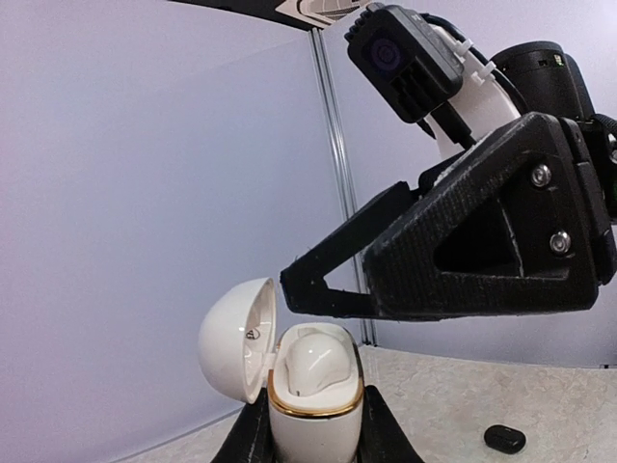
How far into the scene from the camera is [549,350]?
23.18 inches

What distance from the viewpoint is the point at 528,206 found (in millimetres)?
86

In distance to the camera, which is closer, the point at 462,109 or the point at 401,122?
the point at 462,109

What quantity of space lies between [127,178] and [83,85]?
20.7cm

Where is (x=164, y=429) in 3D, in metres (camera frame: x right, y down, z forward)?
(-0.284, 0.387, 0.550)

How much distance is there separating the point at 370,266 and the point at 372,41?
10.1cm

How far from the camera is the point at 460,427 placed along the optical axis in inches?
17.44

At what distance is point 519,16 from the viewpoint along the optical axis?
0.52 meters

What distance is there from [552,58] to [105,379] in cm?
71.3

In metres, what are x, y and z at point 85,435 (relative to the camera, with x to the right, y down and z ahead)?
(-0.405, 0.367, 0.444)

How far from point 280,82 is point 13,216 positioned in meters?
0.69

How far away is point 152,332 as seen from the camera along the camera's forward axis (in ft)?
1.87

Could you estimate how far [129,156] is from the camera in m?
0.57

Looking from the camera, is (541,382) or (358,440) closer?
(358,440)

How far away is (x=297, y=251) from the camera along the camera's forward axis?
32.16 inches

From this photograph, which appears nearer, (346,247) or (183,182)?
(346,247)

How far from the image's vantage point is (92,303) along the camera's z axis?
19.66 inches

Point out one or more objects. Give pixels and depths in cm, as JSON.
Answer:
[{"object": "case", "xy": [314, 418], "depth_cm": 6.3}, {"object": "black bud", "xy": [503, 439], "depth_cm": 36.0}]
